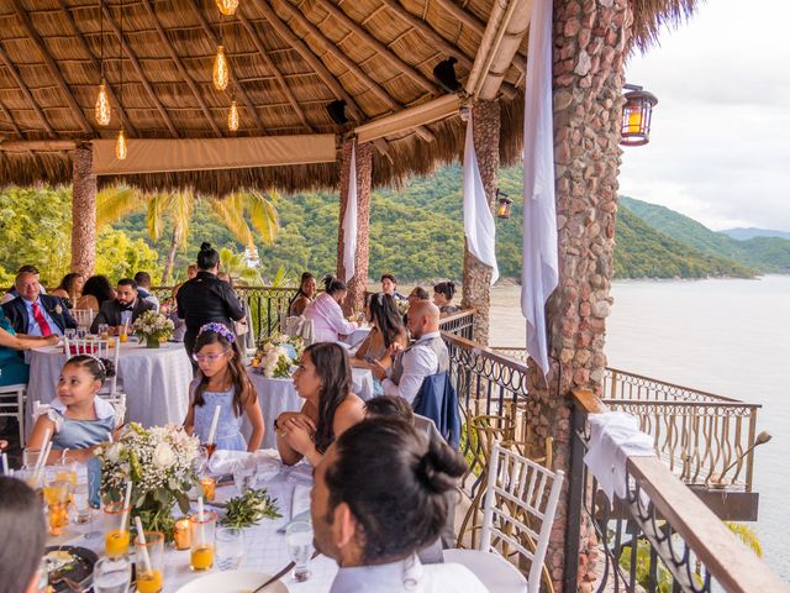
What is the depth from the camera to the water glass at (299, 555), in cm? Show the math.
Opposite edges: (297, 520), (304, 581)
Real size across the line of sight: about 18.0 cm
Size in the image = sqrt((304 - 297)^2 + (581 - 520)^2) = 61 px
Focal length: about 600 px
Depth = focal length * real size / size in the image = 600 * 18.0 / 61 = 177.0 cm
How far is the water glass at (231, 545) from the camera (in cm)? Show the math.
Opposite edges: (229, 527), (228, 570)
Real size across the line of sight: about 13.1 cm
Size in the image = sqrt((229 - 228)^2 + (570 - 527)^2) = 43 px
Depth = focal length * real size / size in the image = 600 * 13.1 / 43 = 182.8 cm
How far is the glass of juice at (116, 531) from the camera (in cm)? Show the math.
Opposite edges: (115, 505), (117, 558)
Real size across the line of sight: about 15.6 cm
Size in the image = sqrt((117 - 115)^2 + (558 - 505)^2) = 53 px
Depth = focal length * real size / size in the image = 600 * 15.6 / 53 = 176.6 cm
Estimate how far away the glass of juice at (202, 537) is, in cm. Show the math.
Opposite edges: (204, 510), (204, 571)
Real size across the line of sight: about 18.5 cm
Size in the image = 571 - 510 = 61 px
Depth = focal length * real size / size in the image = 600 * 18.5 / 61 = 182.0 cm
